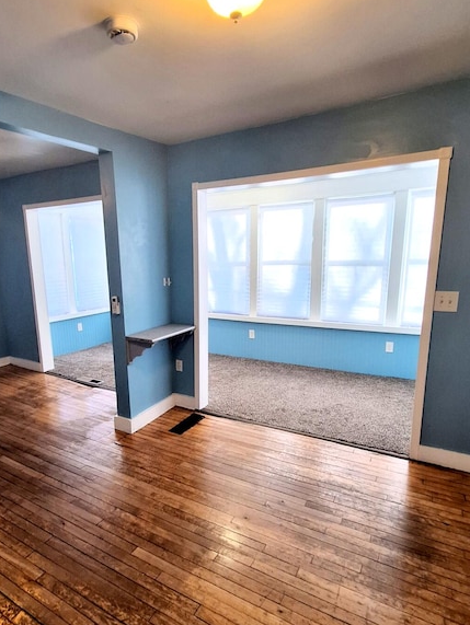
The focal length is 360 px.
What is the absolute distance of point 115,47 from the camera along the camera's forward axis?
5.91 feet

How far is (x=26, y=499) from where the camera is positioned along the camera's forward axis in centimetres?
221

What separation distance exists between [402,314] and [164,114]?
356cm

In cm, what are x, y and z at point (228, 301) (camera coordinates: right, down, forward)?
(-14, -14, 573)

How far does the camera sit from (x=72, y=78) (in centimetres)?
207

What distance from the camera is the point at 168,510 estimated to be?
84.8 inches

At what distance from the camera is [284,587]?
1.67 meters

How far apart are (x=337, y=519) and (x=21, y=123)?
3118 mm

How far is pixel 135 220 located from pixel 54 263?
305 cm

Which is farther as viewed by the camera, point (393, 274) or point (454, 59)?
point (393, 274)

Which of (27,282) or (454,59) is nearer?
(454,59)

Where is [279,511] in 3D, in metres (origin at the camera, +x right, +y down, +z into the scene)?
(0.27, 1.24, 2.18)

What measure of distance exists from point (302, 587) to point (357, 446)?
151 cm

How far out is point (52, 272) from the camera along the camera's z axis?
5.42m

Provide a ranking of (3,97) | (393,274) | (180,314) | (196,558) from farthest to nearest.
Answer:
(393,274), (180,314), (3,97), (196,558)

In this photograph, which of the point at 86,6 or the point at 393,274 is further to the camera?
the point at 393,274

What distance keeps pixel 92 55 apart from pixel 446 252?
7.97 ft

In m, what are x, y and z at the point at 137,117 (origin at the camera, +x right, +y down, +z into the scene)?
(-0.73, -1.40, 2.71)

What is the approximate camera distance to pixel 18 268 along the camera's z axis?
480 cm

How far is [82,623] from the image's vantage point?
1438mm

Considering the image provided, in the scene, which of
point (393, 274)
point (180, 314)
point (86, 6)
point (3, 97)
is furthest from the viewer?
point (393, 274)

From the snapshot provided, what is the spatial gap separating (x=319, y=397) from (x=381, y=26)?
126 inches

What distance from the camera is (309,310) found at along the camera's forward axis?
204 inches
